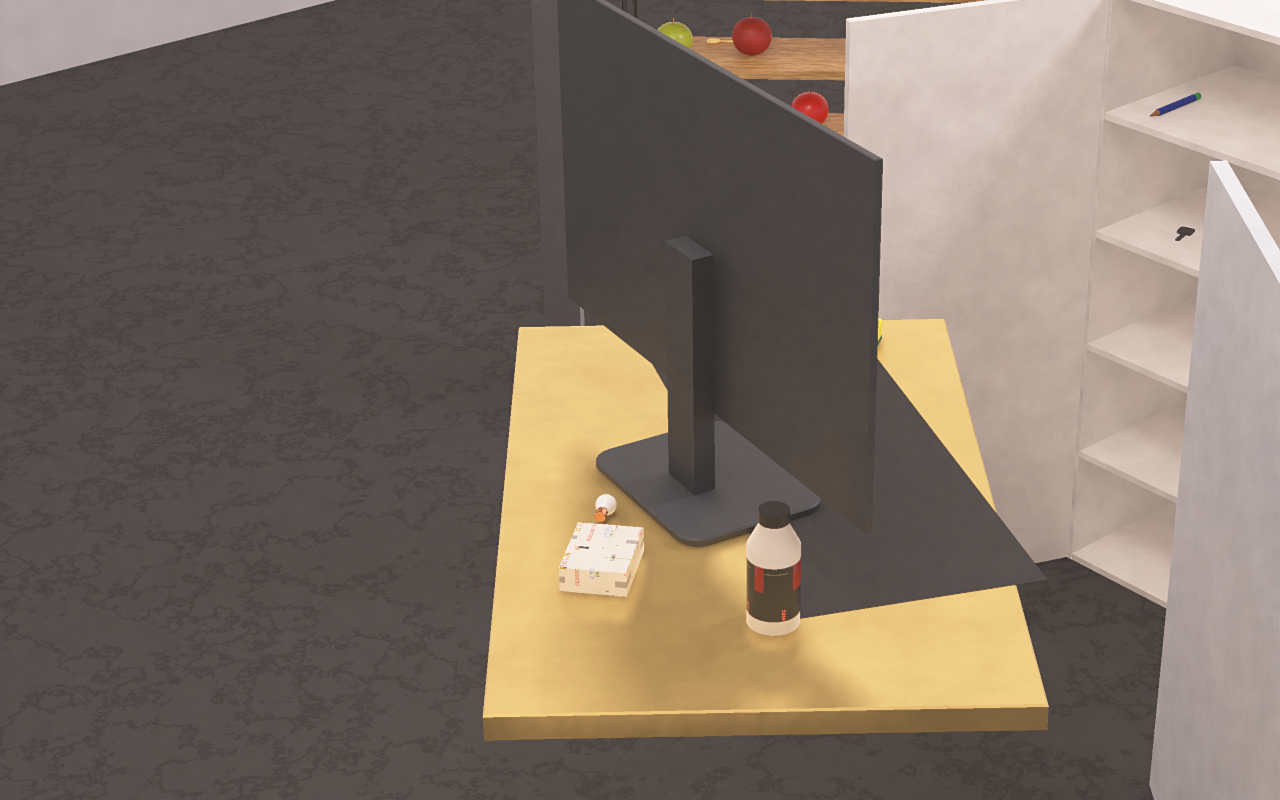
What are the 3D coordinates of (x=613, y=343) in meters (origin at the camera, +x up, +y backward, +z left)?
(0.067, -2.857, 0.032)

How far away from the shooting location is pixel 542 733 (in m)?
2.193

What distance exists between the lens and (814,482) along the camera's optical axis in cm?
232.7

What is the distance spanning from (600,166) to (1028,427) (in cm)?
124.7

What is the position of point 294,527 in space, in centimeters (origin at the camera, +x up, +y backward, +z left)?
(-20.7, -388.7, 56.0)

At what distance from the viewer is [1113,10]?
10.960ft

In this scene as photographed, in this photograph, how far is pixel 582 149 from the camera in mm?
2612

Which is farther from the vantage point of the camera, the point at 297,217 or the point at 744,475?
the point at 297,217

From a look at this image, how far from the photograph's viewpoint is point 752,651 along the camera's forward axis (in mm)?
2268

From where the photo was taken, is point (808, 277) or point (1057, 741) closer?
point (808, 277)

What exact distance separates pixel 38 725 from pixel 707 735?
5.021ft

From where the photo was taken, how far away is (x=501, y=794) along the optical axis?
3246 mm

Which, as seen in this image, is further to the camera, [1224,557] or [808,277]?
[1224,557]

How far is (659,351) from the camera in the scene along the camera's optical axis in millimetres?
2563

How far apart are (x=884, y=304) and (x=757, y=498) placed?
3.251 ft

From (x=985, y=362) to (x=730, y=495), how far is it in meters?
1.121

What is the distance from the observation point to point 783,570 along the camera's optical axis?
225.8 cm
